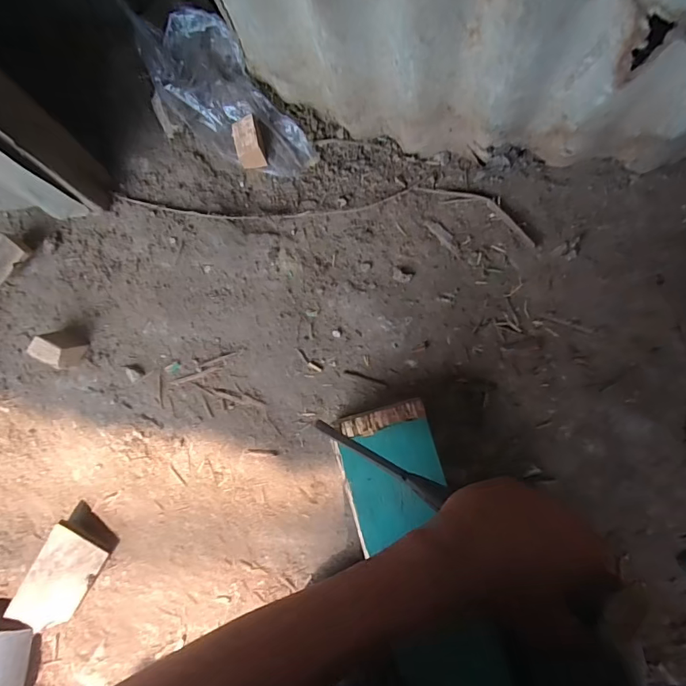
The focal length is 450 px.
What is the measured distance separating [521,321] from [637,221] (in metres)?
0.154

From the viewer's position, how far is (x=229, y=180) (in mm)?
513

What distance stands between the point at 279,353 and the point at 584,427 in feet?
1.058

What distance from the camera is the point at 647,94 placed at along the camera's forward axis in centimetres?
36.4

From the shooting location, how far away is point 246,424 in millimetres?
480

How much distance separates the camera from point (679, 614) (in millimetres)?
450

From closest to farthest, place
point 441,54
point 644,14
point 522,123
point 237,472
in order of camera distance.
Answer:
point 644,14, point 441,54, point 522,123, point 237,472

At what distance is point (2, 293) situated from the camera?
0.508 meters

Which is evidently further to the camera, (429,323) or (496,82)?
(429,323)

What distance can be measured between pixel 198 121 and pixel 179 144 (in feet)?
0.111

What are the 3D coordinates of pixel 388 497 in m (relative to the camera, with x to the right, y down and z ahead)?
(0.042, 0.143, 0.417)

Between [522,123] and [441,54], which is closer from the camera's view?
[441,54]

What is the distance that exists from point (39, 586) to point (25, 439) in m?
0.156

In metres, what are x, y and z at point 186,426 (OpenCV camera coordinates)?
(-0.169, 0.090, 0.482)

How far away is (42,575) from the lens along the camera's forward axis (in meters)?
0.469

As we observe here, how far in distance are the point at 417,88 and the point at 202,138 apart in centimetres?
25.6

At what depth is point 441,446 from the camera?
0.475 m

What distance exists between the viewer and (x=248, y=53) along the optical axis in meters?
0.474

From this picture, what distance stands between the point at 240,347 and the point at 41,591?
0.335 metres

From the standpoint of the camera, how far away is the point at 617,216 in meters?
0.470

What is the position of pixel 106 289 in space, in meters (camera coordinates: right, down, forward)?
(-0.265, -0.060, 0.499)

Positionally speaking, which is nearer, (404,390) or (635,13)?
(635,13)

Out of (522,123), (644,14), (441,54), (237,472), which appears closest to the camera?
(644,14)
